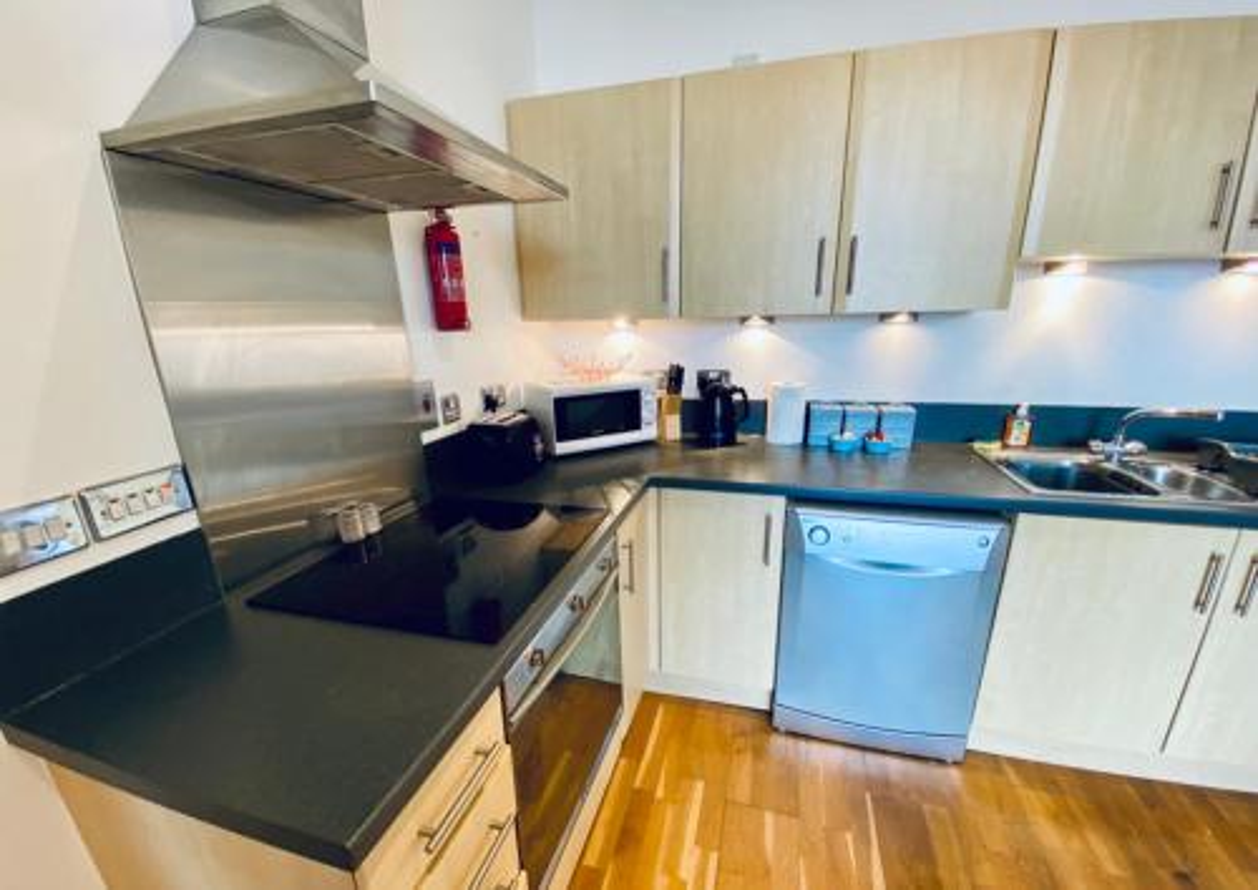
the stainless steel splashback physical width (metres) = 0.5
the lower base cabinet at <718, 594> breadth (metres) = 0.4
estimated width of the red fire extinguisher (metres) = 0.1
the stainless steel dishwasher real width (metres) = 0.6
the lower base cabinet at <718, 594> tip-to-tip length (metres) = 0.6
bigger in real life the red fire extinguisher or the stainless steel splashback = stainless steel splashback
